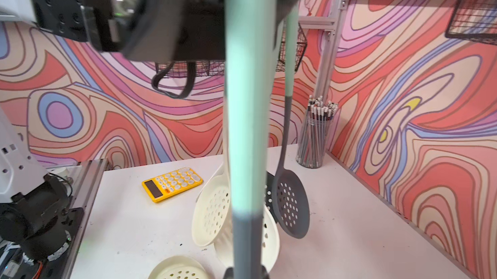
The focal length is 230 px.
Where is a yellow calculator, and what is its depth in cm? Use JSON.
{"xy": [165, 186], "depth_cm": 59.1}
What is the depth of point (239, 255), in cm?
6.3
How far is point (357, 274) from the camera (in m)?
0.431
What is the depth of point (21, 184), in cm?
34.1
